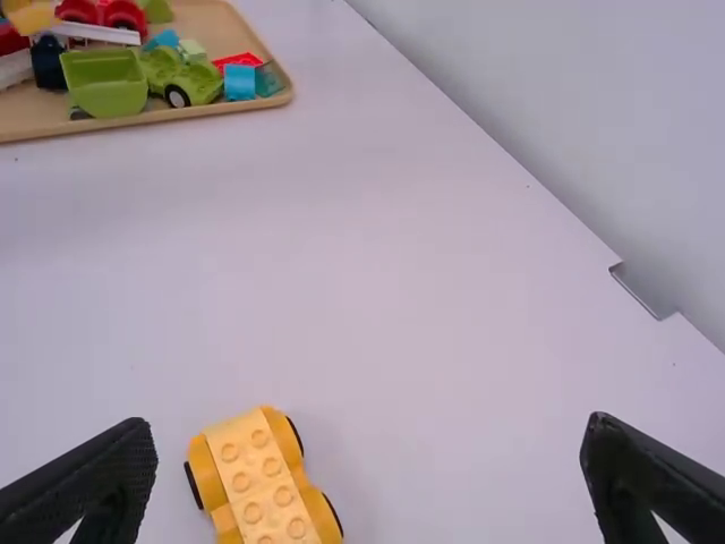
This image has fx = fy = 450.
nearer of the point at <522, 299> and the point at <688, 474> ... the point at <688, 474>
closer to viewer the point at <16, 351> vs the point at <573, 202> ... the point at <16, 351>
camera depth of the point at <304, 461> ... 11 inches
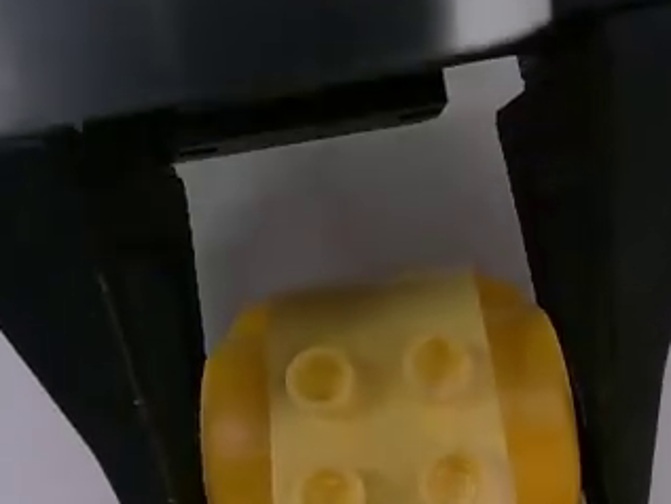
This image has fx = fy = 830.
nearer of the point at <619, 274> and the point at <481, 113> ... the point at <619, 274>
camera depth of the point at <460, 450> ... 4 inches
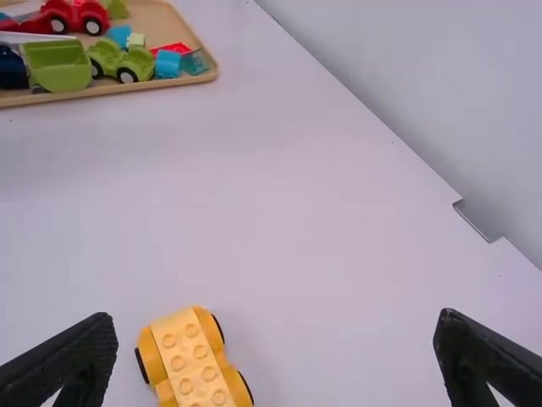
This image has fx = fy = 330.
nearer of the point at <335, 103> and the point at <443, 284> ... the point at <443, 284>
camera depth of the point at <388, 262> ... 14 inches
